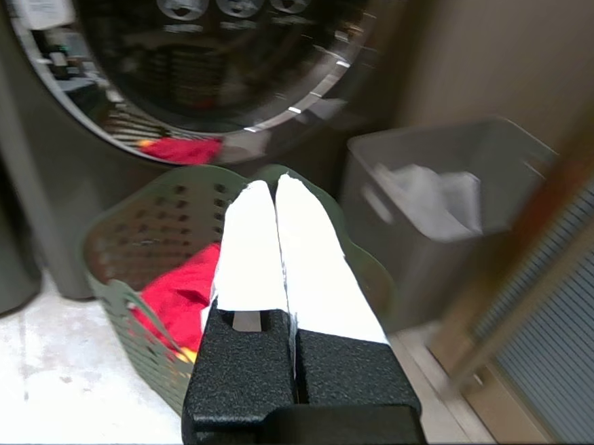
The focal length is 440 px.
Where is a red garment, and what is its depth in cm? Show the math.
Location: (191, 152)
Opposite edges: (140, 149), (218, 152)
Size in the image = sqrt((218 - 140)**2 + (152 - 149)**2) = 78 px
Real size ~ 11.9 cm
Distance from the camera = focal length * real size / size in the image = 440 * 11.9 / 78 = 67.1 cm
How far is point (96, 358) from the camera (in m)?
0.775
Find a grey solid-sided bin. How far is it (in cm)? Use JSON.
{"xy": [487, 147], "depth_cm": 90.3}
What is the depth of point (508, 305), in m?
0.652
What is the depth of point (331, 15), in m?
0.631
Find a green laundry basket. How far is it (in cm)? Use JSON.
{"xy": [164, 224], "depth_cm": 69.9}
